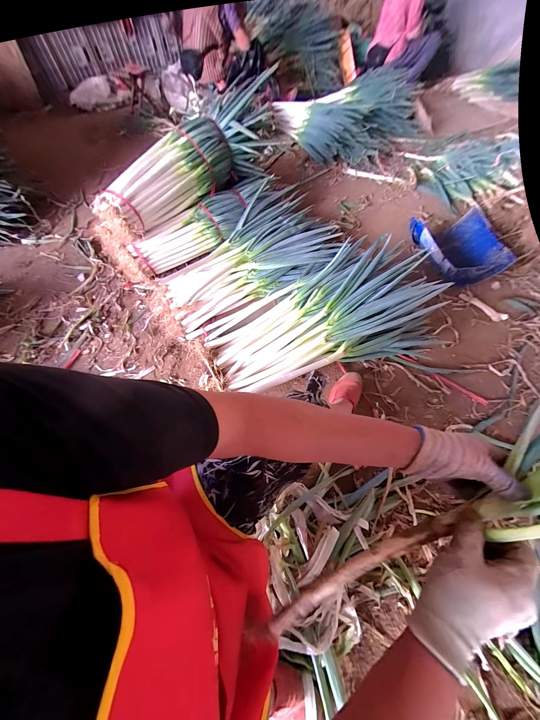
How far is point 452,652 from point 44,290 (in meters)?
1.790

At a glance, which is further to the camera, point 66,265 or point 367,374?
point 66,265

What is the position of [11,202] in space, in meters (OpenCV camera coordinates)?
(-1.628, -0.990, 1.473)

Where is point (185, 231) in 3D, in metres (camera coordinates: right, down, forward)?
(-0.420, -0.637, 1.157)

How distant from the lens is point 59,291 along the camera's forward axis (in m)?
1.199

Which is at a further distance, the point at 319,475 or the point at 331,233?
the point at 331,233

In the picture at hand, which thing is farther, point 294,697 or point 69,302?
point 69,302

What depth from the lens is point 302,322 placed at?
0.838 meters

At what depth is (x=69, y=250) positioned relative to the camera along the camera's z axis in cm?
137.8

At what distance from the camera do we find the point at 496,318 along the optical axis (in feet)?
3.419

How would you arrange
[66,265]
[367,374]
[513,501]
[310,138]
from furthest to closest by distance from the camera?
[310,138], [66,265], [367,374], [513,501]

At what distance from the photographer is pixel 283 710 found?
48.1 cm

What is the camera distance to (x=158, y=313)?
1.026m

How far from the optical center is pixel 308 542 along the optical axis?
594 millimetres

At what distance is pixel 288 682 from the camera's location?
501 millimetres

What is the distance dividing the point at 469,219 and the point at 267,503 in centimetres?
168.8

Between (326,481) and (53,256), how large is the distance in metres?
1.827

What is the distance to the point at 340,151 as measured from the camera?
6.089ft

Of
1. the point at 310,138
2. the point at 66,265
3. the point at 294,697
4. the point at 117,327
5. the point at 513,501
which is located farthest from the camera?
the point at 310,138

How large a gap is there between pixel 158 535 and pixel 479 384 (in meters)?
1.116

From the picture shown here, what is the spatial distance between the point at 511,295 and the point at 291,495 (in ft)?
4.431

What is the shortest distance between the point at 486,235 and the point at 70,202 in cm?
258.5

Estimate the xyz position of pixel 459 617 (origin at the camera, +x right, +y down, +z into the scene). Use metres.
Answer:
(0.180, 0.244, 0.222)
